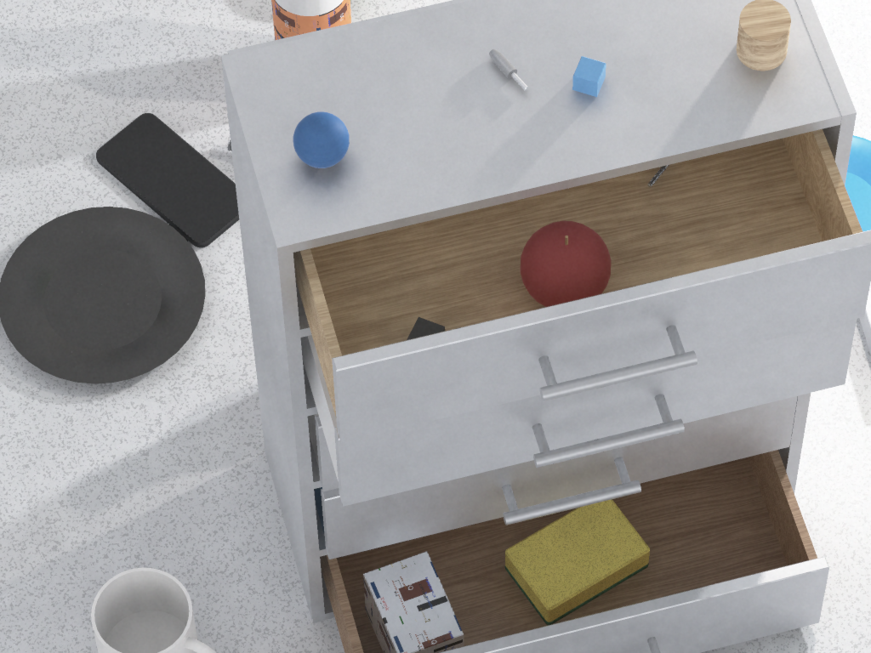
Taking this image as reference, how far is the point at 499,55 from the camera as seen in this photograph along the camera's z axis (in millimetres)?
2701

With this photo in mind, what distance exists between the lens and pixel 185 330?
332.2 cm

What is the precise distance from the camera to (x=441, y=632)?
120.92 inches

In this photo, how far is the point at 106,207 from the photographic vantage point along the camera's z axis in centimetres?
339.3

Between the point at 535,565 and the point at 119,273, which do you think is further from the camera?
the point at 119,273

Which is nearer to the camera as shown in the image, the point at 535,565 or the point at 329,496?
the point at 329,496

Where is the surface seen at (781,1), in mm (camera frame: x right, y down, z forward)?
(271, -255, 2737)

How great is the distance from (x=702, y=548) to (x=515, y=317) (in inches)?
25.61

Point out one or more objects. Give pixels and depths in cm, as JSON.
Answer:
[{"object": "phone", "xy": [172, 179], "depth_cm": 341.6}, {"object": "plug", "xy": [506, 67], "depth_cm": 269.6}]

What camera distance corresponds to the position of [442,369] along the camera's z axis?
262.6 centimetres

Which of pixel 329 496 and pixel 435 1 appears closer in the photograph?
pixel 329 496

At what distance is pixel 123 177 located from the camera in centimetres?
341.9

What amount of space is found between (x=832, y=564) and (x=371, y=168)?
0.760 m

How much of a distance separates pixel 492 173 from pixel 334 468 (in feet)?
0.999

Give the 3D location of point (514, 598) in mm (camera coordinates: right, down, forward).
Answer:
(71, 247, 3172)

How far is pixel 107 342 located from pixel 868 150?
0.765 metres

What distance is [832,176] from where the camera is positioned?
2.694 metres

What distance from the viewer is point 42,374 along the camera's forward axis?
3315mm
